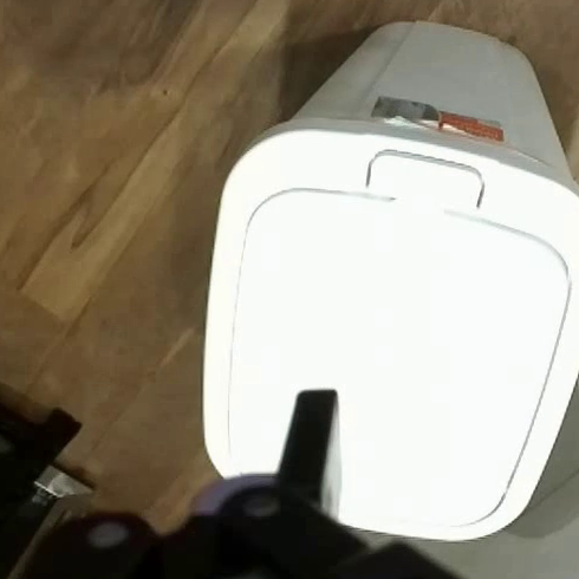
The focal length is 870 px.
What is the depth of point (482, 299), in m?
0.70
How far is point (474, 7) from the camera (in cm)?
114.3
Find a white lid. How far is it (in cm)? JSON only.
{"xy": [399, 349], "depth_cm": 73.5}
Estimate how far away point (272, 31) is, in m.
1.19
